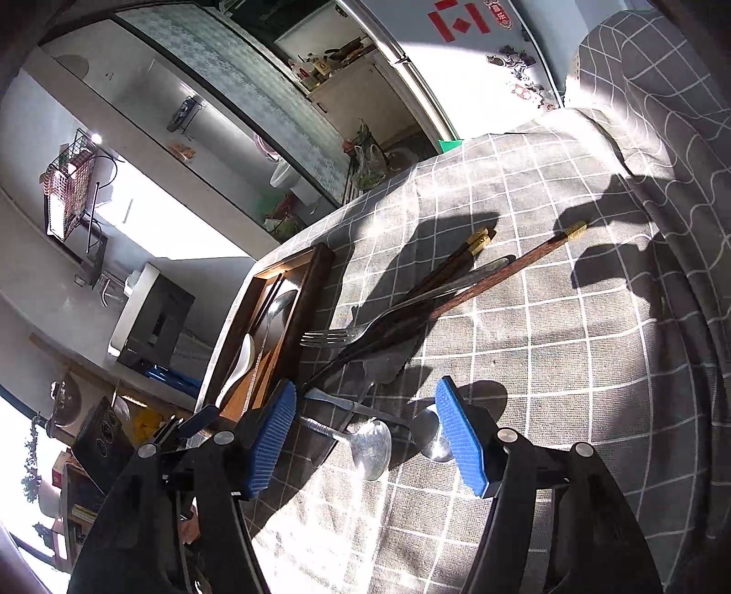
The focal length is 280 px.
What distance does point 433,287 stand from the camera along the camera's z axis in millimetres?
233

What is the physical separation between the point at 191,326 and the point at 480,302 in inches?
52.11

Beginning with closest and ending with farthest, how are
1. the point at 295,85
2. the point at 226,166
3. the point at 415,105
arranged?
the point at 415,105 → the point at 295,85 → the point at 226,166

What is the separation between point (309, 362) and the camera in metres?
0.289

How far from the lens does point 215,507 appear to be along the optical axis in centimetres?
4.7

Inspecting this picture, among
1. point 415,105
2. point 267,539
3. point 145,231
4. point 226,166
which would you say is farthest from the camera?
point 226,166

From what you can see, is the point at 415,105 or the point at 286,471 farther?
the point at 415,105

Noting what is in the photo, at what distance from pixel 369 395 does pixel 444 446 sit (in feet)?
0.260

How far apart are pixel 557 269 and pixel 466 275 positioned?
0.250 ft

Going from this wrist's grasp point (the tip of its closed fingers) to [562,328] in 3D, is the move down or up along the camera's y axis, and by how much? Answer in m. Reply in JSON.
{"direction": "up", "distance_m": 0.024}

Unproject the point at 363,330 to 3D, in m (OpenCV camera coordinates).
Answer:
(-0.001, 0.020, 0.253)

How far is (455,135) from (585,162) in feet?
2.019

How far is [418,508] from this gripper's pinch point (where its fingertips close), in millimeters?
103

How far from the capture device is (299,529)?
0.184 meters

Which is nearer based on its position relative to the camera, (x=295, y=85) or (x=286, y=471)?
(x=286, y=471)

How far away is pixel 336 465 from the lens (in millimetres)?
202

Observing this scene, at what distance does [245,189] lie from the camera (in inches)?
92.53

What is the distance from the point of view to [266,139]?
1.095 metres

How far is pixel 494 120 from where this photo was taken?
609mm

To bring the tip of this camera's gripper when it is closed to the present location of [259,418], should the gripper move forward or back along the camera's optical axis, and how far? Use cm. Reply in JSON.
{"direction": "back", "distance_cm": 4.2}

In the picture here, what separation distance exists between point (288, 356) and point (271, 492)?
14.8cm

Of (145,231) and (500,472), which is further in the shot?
(145,231)

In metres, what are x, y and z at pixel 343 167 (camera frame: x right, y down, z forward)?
(-0.140, -0.926, 1.680)

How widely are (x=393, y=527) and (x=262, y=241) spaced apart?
2.867 feet

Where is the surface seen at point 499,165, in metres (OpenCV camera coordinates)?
(0.148, -0.156, 0.252)

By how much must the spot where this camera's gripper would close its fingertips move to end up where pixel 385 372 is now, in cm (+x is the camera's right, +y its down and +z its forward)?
(1.6, 1.5, 9.1)

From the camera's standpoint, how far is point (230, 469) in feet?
0.211
